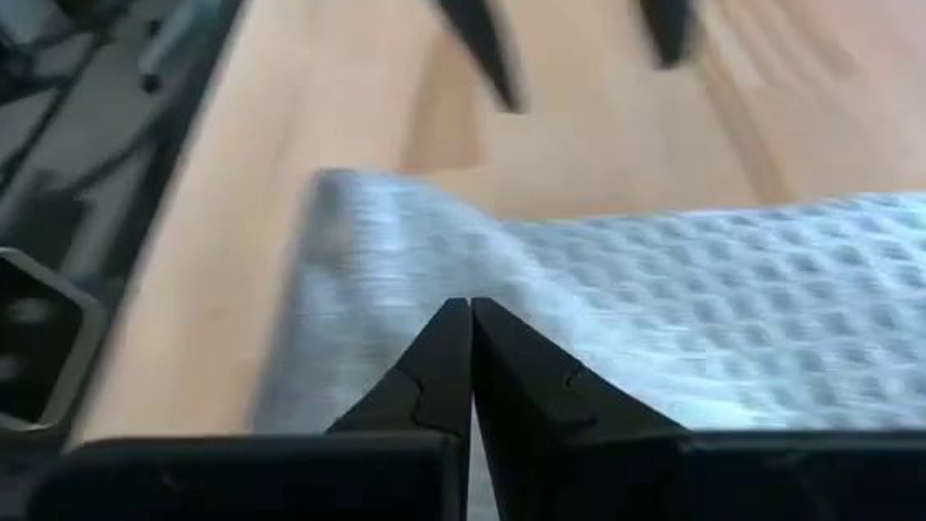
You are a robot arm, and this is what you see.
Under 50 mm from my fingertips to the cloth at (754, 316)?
no

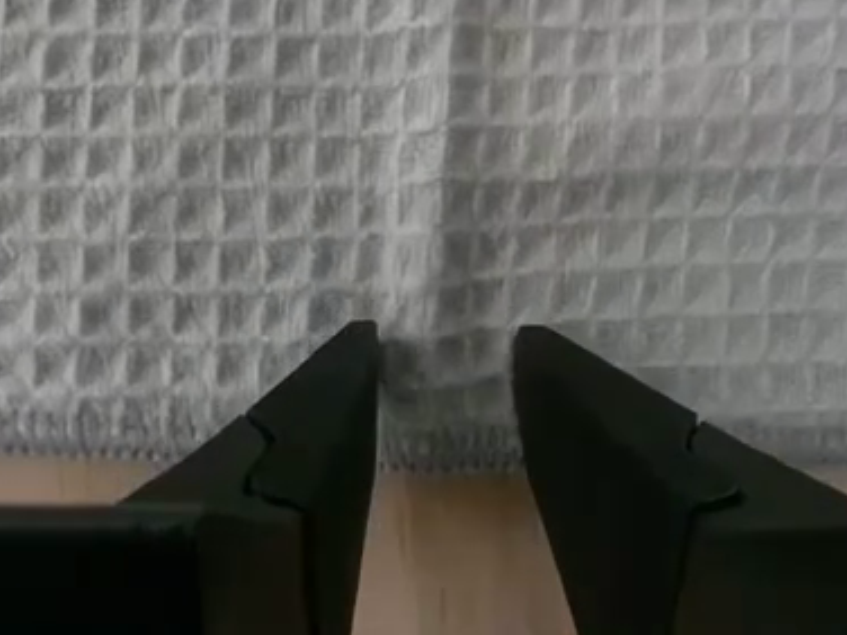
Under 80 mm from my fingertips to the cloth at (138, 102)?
yes

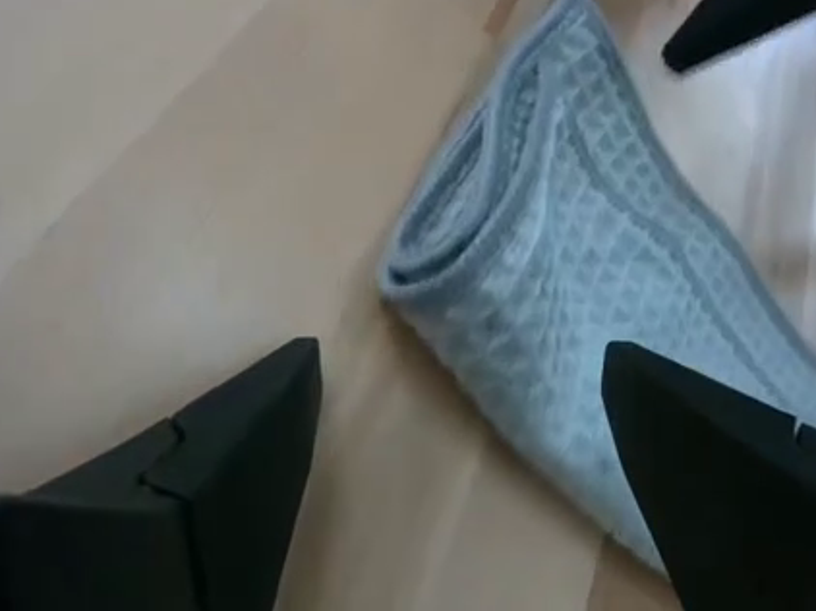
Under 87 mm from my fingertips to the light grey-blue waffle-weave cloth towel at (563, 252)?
yes

